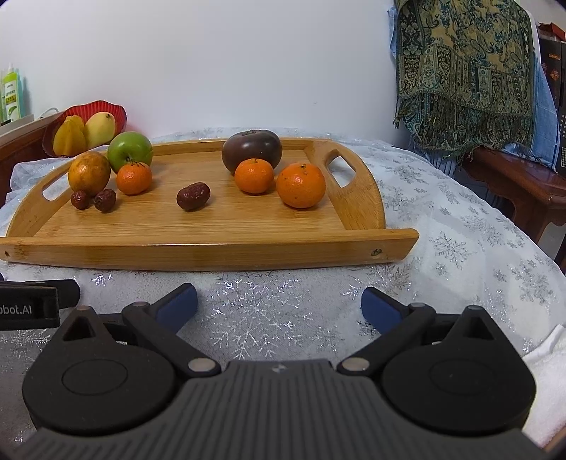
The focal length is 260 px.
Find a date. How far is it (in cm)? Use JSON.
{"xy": [193, 196], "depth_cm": 21.7}
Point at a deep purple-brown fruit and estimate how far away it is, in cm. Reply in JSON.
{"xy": [252, 149], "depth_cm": 26.3}
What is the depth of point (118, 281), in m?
0.158
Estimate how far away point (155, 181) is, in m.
0.282
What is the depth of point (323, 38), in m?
0.553
